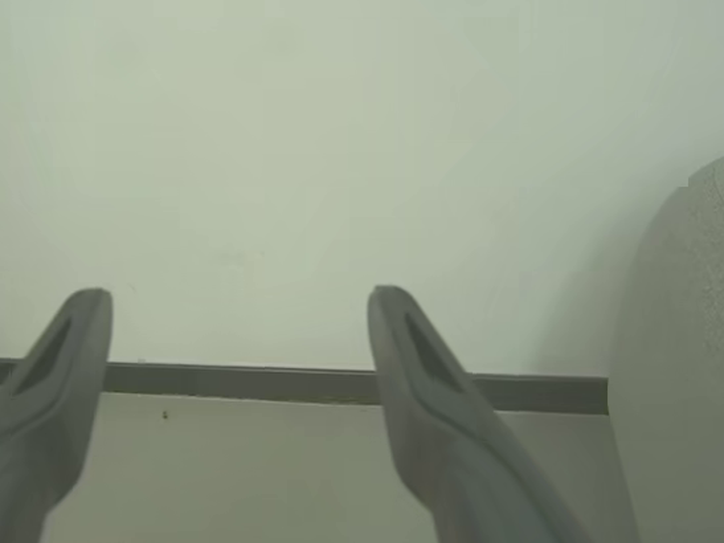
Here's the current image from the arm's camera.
Tell me which of the surface at (669, 213) and the surface at (710, 282) sits nearer to the lens. surface at (710, 282)
In this picture, how far from the camera is the surface at (290, 468)? (in mm) Just the number. 687
what is distance between the surface at (290, 468) and the surface at (563, 35)
(in mm) Just the number. 479
Given 1000 millimetres, is the surface at (633, 245) nearer the camera than that? Yes
